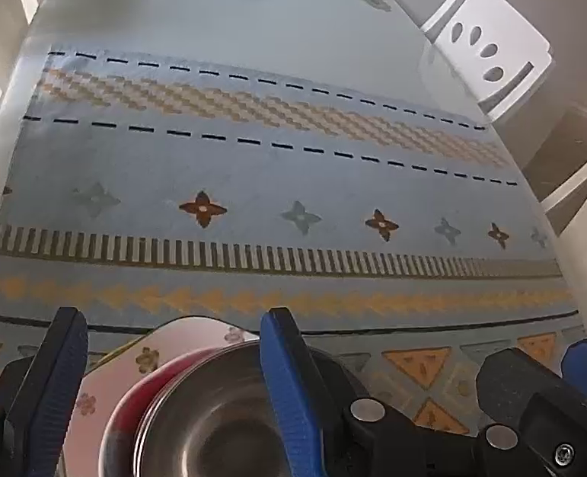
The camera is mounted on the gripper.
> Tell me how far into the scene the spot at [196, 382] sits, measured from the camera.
Maybe 7.7 in.
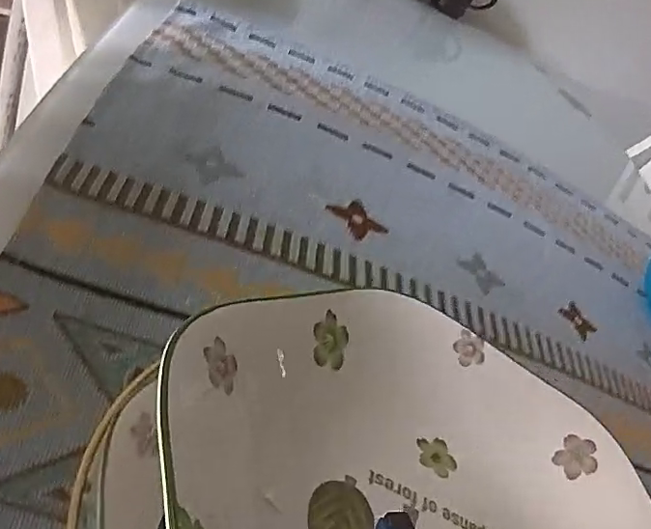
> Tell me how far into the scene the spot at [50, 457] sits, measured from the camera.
Maybe 7.5 in.
